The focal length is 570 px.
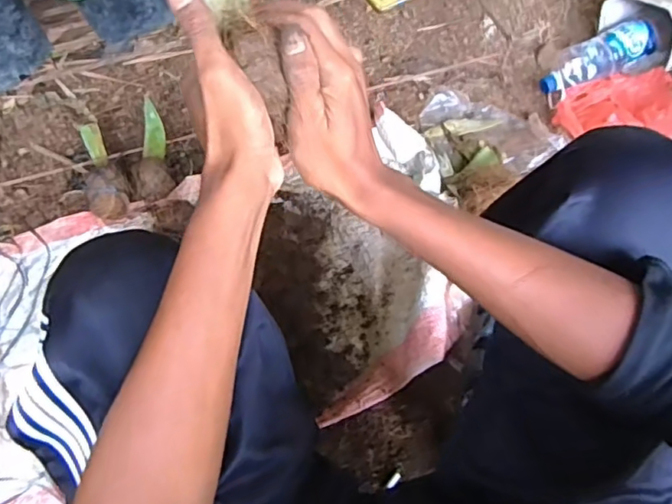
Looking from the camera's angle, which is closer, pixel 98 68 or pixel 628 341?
pixel 628 341

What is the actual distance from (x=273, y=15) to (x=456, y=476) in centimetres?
40.3

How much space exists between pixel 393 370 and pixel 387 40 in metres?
0.78

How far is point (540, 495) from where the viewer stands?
45.3 centimetres

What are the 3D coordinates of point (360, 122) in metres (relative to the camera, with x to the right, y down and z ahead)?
(0.015, -0.087, 0.376)

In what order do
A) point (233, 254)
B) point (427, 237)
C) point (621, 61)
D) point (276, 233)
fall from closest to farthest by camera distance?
point (233, 254)
point (427, 237)
point (276, 233)
point (621, 61)

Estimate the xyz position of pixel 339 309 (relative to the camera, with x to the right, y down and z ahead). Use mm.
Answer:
(1, 89, 926)

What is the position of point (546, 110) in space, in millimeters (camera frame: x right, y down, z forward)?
(410, -283, 1142)

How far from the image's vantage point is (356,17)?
4.316ft

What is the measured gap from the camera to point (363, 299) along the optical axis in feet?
3.07

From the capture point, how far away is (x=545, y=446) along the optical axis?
0.47 metres

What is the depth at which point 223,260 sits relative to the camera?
34.4 centimetres

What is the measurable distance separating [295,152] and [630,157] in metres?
0.25

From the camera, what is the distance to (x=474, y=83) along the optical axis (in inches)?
46.38

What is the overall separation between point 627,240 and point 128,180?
33.51 inches

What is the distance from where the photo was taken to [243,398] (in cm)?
39.0

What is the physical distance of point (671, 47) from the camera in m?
1.10

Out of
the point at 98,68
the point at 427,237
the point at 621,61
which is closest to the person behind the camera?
the point at 427,237

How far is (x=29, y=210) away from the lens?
1066mm

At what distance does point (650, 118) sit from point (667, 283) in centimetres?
82.4

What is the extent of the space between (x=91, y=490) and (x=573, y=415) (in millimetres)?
345
